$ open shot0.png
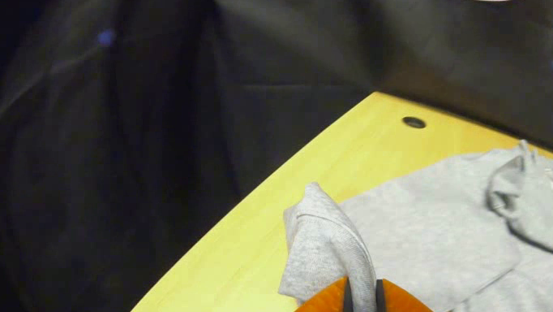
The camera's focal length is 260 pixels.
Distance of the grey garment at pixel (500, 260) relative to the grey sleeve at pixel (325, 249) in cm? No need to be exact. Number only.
21
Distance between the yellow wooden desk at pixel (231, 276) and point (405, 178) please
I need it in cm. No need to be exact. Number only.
26
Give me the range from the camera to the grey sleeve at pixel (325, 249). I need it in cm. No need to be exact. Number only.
15
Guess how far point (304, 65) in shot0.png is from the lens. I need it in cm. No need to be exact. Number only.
60
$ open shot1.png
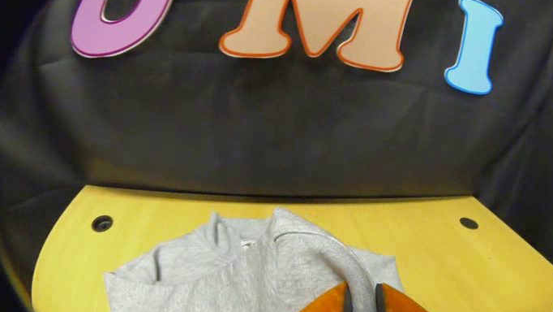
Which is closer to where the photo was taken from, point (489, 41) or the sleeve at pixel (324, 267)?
sleeve at pixel (324, 267)
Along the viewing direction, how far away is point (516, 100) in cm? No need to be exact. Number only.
41
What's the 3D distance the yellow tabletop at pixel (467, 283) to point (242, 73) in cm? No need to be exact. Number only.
55
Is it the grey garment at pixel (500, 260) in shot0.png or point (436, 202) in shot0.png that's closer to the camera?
grey garment at pixel (500, 260) in shot0.png
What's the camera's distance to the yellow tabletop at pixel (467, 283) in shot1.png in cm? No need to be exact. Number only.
29
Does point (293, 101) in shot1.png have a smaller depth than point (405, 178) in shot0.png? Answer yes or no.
no
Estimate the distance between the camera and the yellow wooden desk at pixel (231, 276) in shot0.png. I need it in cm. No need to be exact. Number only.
24
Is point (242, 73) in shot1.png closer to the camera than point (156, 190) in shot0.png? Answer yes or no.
yes
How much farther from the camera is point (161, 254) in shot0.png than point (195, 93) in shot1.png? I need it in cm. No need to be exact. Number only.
18
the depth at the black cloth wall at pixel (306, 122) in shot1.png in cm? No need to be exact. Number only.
44
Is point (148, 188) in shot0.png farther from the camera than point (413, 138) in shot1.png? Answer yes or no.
yes
